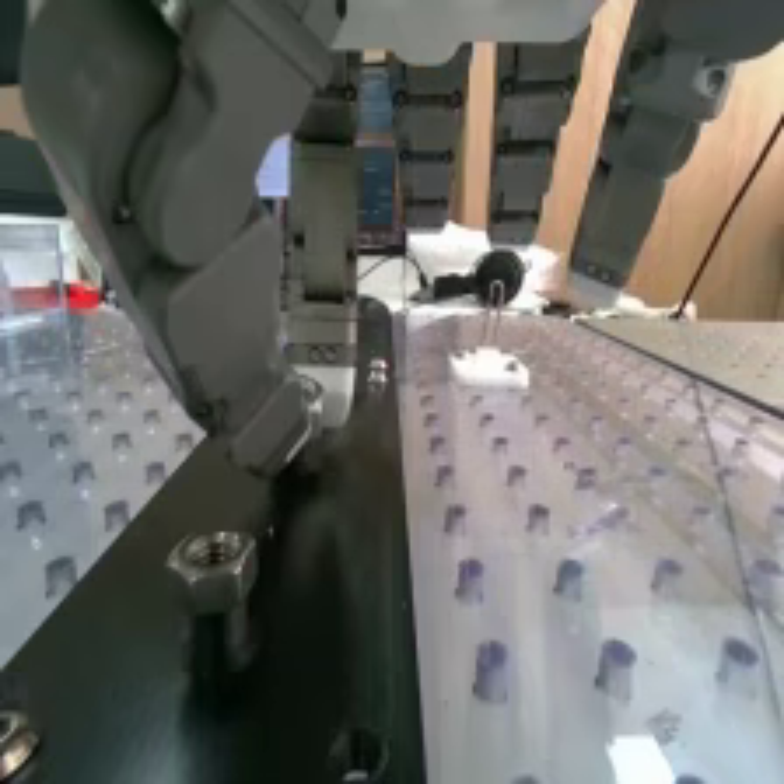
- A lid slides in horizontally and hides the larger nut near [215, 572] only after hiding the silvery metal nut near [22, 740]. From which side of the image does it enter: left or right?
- Left
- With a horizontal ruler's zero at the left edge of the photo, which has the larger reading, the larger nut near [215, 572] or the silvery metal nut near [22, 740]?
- The larger nut
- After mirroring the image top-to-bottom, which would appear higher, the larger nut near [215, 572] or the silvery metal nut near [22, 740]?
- The silvery metal nut
